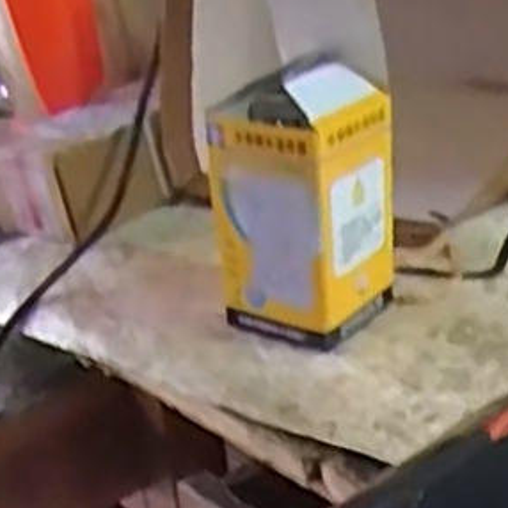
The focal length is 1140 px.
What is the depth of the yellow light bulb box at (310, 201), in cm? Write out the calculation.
Endpoints: (314, 54), (314, 347)
Physical span ~ 15.1 cm
Span in pixels = 347 - 54 = 293 px
Distance = focal length * physical span / span in pixels = 1140 * 15.1 / 293 = 58.8 cm
